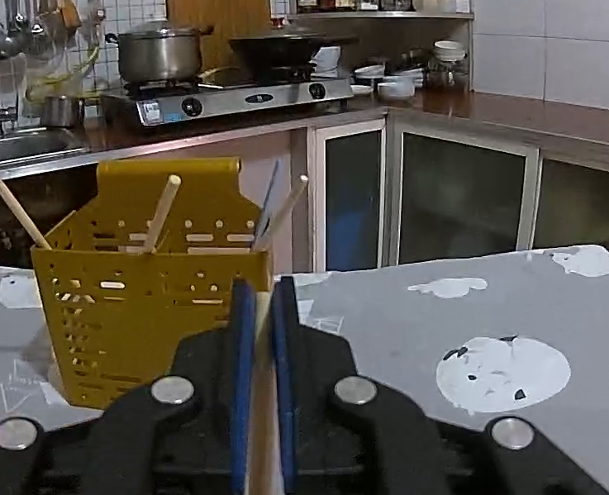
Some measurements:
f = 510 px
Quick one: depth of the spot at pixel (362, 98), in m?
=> 1.717 m
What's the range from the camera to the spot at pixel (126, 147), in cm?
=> 111.5 cm
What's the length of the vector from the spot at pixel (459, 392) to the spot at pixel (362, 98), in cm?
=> 149.8 cm
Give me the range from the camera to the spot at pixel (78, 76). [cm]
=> 145.9 cm
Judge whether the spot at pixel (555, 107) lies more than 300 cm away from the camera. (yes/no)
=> no
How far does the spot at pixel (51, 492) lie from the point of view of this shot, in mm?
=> 62 mm
